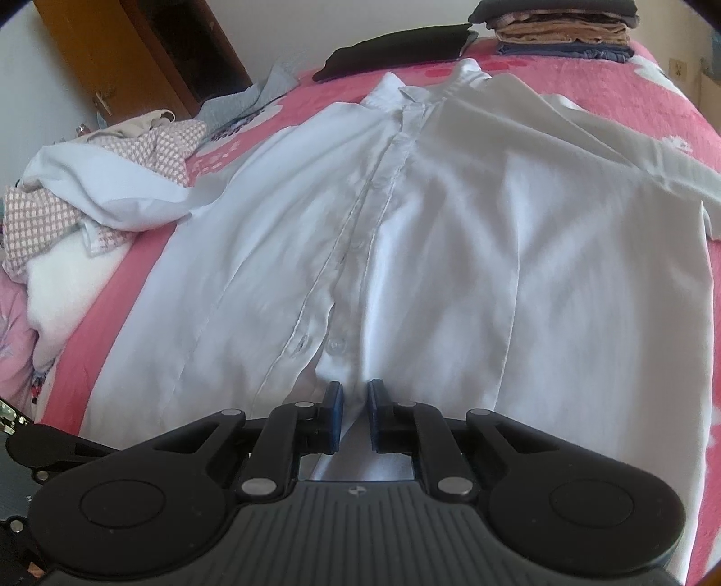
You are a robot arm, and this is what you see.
From the camera's viewpoint, the farther of the spot at pixel column 148, row 103 and the black folded garment located at column 397, row 49 is the spot at pixel column 148, row 103.
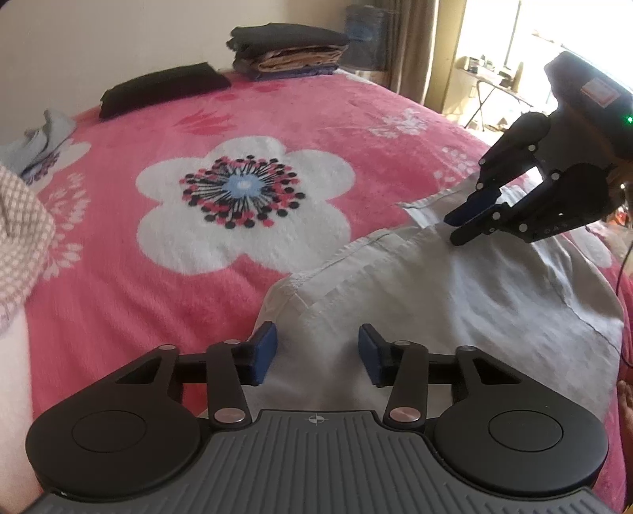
From the camera's viewpoint, the farther of the folded black garment located at column 162, row 88 and the spot at pixel column 361, row 29 is the spot at pixel column 361, row 29.
